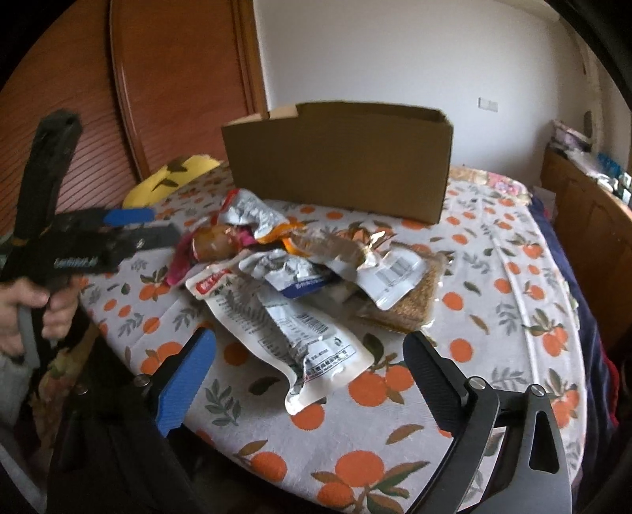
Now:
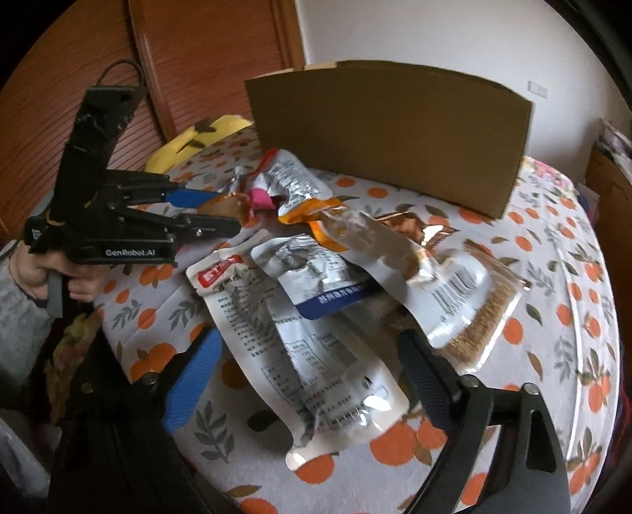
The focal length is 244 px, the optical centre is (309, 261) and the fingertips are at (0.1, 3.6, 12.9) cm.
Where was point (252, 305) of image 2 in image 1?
[244, 300]
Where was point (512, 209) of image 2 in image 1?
[450, 214]
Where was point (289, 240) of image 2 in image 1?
[267, 253]
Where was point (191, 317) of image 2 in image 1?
[192, 318]
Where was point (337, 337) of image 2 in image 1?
[311, 315]
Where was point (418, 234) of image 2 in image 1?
[365, 240]
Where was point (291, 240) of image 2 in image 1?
[269, 253]
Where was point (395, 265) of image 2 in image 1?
[348, 260]
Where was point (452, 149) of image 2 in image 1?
[390, 173]
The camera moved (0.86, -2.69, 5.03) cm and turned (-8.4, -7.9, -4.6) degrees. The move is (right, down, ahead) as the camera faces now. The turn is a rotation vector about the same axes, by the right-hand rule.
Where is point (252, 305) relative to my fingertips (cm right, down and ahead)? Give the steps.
In image 1: (244, 300)
Lens distortion: small
With the camera's turn undone = (244, 300) rotated by (8.4, 7.9, 4.6) degrees = (278, 260)
Disparity in y = 260 - 305 = -45 px
Pixels from centre = 260 - 261 = -1 px
Depth = (focal length × move down - pixels from centre × move ahead) / disparity = (244 × (-2.69) - (-1) × 5.03) / (-45) = (-656.36 - (-5.03)) / (-45) = -651.33 / (-45) = 14.5 cm
Right of the camera = (x - centre x) × depth / focal length = (252 - 309) × 14.5 / 244 = -3.4 cm
Down from the camera = (y - centre y) × depth / focal length = (305 - 261) × 14.5 / 244 = 2.6 cm
Offset = (right, down, depth) - fingertips = (-3.4, 2.6, 14.5) - (0.1, 3.6, 12.9) = (-3.5, -1.0, 1.6) cm
Would the fingertips close on that exact spot? no
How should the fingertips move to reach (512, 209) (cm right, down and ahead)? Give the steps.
In image 1: (450, 214)
Lens distortion: too large to triangulate
Depth ≈ 19.2 cm
Right of the camera ≈ 22.1 cm
Down from the camera ≈ -5.6 cm
Offset = (right, down, depth) - fingertips = (22.1, -5.6, 19.2) - (0.1, 3.6, 12.9) = (22.0, -9.2, 6.3) cm
Would the fingertips close on that exact spot? no
